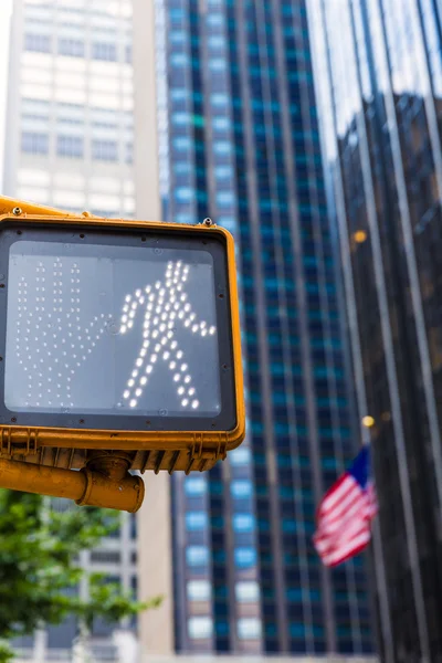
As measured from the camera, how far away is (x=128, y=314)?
9.27 ft

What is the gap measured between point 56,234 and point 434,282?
1638 inches

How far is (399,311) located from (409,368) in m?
2.74

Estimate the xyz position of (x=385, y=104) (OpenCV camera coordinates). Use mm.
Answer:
(7298, -10099, 49438)

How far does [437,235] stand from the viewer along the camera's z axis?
1704 inches

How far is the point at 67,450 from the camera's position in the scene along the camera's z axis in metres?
2.81

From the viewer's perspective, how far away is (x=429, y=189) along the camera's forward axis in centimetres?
4406

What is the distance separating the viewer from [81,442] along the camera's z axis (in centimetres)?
260

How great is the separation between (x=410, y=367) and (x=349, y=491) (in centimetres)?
2089

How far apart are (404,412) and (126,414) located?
45113 mm

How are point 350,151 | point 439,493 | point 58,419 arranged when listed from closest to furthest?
point 58,419, point 439,493, point 350,151

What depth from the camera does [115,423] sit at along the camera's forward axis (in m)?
2.63

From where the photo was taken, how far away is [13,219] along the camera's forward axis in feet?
9.34

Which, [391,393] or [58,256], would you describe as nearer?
[58,256]

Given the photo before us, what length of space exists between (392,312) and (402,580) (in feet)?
37.6

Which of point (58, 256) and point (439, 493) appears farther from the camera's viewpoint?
point (439, 493)

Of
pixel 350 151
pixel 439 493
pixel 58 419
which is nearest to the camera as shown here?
pixel 58 419

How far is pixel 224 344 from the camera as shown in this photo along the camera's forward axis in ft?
9.25

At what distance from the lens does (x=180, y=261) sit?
2.93 meters

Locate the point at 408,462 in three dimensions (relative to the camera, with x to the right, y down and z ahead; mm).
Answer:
(7782, 5441, 46188)

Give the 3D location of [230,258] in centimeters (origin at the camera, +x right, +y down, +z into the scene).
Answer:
(2, -19, 295)

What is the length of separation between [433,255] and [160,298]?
137ft

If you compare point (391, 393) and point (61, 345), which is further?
point (391, 393)
